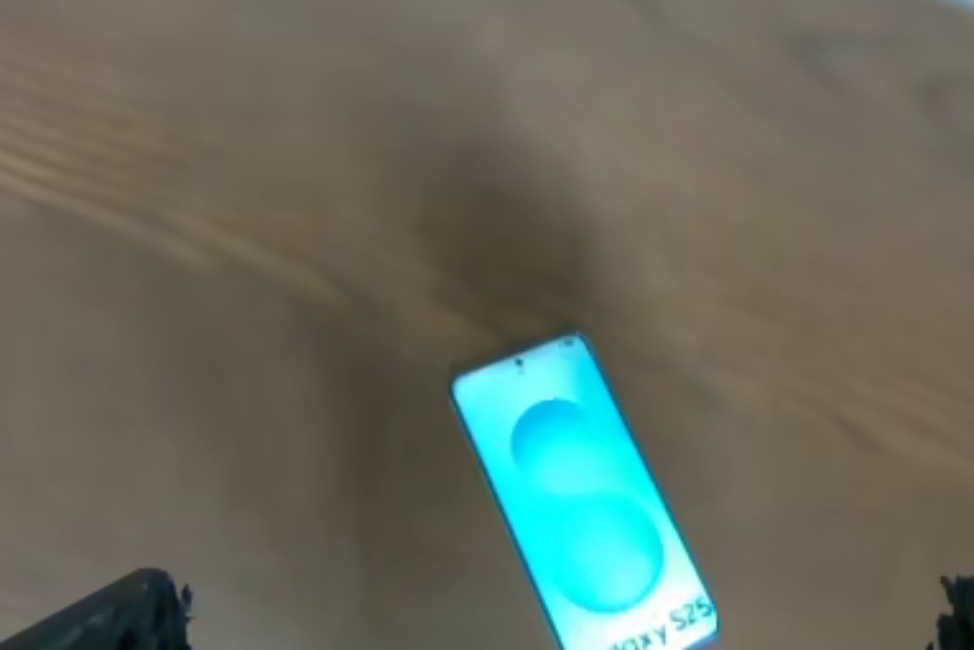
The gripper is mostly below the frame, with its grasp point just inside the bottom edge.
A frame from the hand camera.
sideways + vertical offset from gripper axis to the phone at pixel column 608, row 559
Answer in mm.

It's 20 millimeters right and 167 millimeters down.

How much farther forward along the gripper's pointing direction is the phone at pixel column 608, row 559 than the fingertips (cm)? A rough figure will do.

Around 20 centimeters forward.

